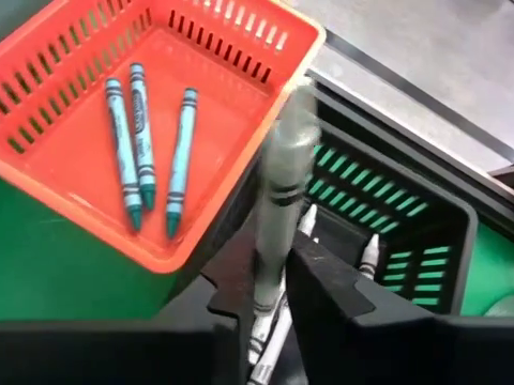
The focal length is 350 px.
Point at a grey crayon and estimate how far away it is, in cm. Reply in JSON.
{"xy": [280, 198], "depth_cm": 7.7}
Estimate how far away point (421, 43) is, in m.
1.573
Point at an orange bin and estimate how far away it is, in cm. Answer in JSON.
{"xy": [74, 107], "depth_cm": 19.4}
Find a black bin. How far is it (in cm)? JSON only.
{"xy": [390, 231], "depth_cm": 20.0}
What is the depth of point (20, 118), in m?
0.165
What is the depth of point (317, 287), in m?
0.075
